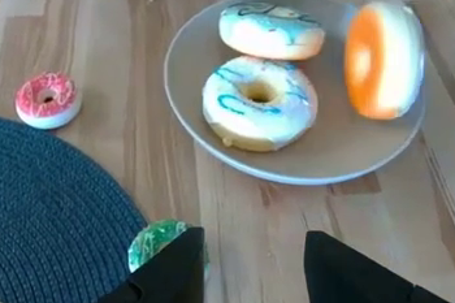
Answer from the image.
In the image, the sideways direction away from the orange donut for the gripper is left.
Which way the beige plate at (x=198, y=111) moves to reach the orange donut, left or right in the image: right.
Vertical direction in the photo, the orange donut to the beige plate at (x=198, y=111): down.
